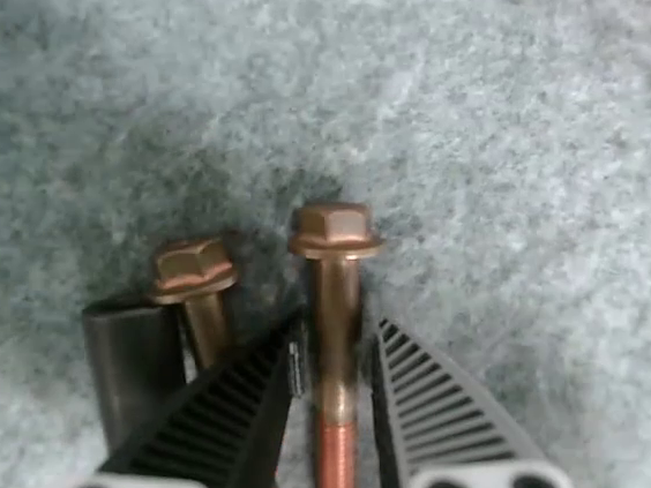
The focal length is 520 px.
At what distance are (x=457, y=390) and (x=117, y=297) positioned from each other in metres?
0.07

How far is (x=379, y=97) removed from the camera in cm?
11.3

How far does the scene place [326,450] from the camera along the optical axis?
11.3cm

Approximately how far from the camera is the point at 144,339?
0.320 ft

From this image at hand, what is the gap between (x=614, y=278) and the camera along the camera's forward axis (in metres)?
0.13

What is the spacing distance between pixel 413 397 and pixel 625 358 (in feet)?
0.23

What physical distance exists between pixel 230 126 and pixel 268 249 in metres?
0.03

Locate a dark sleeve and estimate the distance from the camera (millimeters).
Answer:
[129, 363], 97 millimeters

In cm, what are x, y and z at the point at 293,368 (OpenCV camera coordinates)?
(-0.7, 2.7, 11.1)

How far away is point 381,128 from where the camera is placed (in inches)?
4.50

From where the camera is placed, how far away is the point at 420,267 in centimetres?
11.9

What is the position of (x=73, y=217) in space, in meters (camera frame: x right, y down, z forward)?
(-0.051, -0.005, 0.105)

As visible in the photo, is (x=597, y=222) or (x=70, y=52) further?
(x=597, y=222)

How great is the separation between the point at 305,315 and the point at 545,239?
6.0cm

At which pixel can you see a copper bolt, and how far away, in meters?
(337,312), 0.105 meters

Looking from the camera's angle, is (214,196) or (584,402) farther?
(584,402)

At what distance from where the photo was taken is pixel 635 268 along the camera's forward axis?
12.9 centimetres

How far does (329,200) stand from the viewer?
114mm
